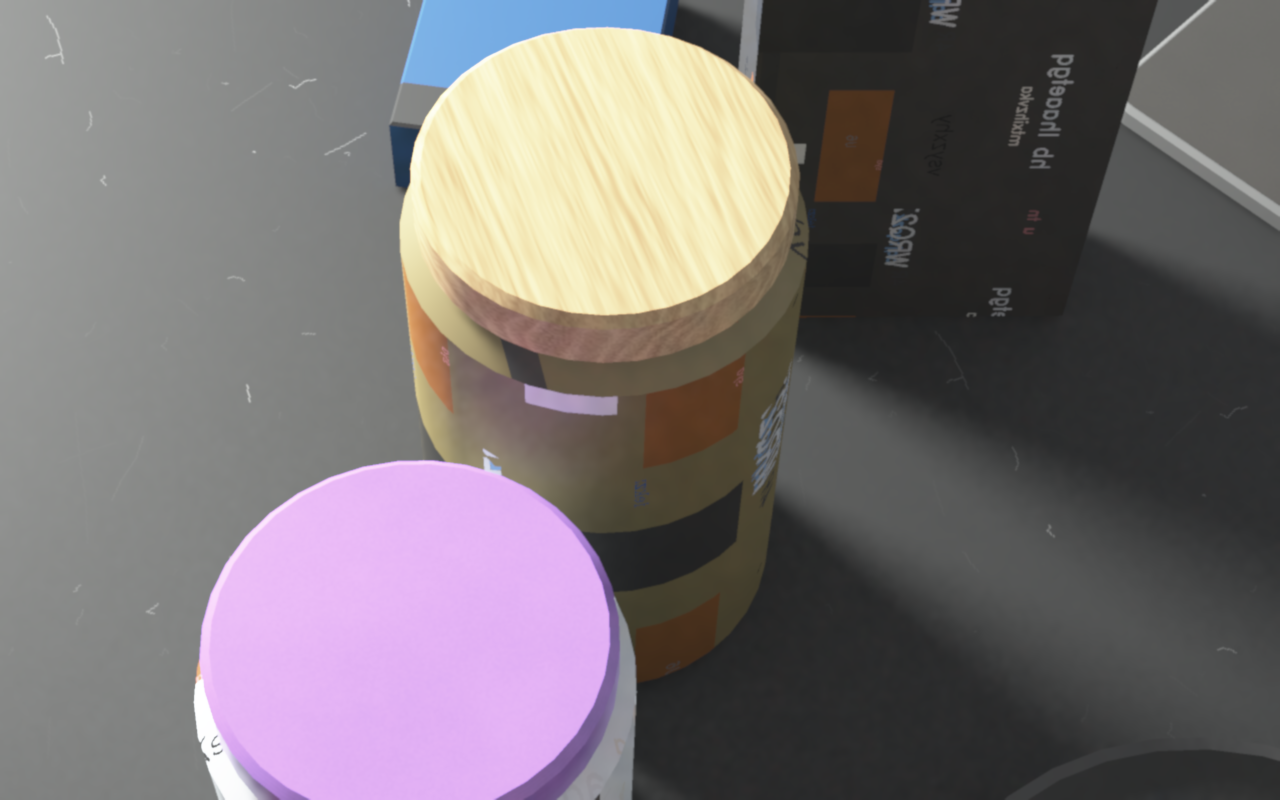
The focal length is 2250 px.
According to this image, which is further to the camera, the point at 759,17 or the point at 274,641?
the point at 759,17

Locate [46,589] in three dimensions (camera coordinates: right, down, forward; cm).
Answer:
(-14.8, 4.7, 56.4)

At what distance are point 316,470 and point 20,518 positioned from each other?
7.6 centimetres

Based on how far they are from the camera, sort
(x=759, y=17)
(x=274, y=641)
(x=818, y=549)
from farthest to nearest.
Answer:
1. (x=818, y=549)
2. (x=759, y=17)
3. (x=274, y=641)

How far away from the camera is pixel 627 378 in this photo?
1.445ft

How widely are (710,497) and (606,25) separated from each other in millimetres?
198

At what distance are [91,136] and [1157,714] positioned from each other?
0.336 metres

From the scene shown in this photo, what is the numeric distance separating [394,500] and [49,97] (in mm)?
261

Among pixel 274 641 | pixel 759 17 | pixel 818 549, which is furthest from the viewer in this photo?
pixel 818 549

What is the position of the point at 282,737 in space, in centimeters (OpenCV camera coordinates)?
(-6.7, 6.3, 42.0)

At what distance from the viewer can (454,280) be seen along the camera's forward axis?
0.437m

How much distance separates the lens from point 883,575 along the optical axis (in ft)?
1.874

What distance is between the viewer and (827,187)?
0.568 m

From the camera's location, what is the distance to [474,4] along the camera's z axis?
2.098 feet

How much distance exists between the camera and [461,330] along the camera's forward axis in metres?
0.446

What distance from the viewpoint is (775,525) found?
579 millimetres

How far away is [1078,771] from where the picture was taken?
50.2 cm

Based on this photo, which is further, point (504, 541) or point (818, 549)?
point (818, 549)

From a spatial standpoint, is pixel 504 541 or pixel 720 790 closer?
pixel 504 541

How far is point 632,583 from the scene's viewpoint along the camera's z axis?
504 mm

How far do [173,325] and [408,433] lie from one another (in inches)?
2.90

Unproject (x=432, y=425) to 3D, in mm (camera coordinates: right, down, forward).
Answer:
(-45, 6, 489)

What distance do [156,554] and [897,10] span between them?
0.750 ft
